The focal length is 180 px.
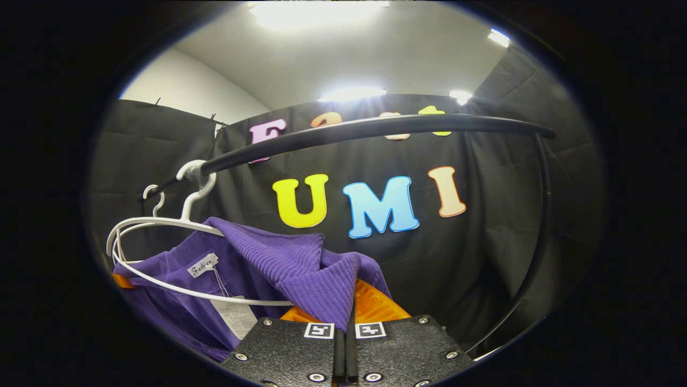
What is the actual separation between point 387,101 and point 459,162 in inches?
30.85

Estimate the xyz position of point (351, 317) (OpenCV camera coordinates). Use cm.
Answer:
(0.4, 8.3, 8.2)

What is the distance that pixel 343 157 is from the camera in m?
1.12

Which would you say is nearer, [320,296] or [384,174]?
[320,296]

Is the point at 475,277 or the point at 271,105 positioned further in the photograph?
the point at 271,105

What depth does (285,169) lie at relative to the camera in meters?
1.11

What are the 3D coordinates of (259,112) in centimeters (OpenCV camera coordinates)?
(-175.3, -200.8, 286.4)

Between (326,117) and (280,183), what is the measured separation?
642 mm

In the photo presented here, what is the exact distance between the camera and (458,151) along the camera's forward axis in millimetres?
1042

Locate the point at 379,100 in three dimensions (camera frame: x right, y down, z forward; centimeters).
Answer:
(28.9, -89.8, 118.2)

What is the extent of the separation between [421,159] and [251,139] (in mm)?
1273

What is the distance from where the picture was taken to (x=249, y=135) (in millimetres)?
1173

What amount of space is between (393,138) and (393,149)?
101 millimetres

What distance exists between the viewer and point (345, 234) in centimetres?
98.6

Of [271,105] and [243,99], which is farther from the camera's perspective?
[271,105]

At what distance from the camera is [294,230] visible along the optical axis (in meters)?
1.00

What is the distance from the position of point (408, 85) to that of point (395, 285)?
396.0 cm

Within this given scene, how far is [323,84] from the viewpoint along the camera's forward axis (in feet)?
9.05

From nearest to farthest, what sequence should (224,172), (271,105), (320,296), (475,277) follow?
(320,296)
(475,277)
(224,172)
(271,105)

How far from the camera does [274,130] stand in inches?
45.47

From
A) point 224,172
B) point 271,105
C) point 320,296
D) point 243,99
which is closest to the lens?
point 320,296

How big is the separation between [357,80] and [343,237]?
336.5 cm

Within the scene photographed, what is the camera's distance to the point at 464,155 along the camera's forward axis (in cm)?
101.2
